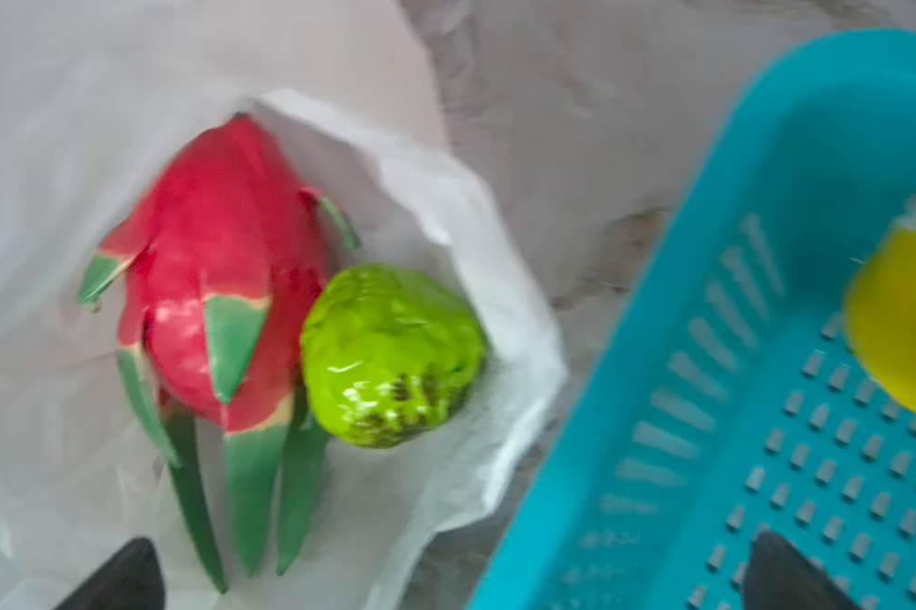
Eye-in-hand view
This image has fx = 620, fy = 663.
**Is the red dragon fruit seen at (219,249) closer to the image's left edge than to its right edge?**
yes

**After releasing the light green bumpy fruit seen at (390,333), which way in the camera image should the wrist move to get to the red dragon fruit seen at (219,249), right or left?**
left

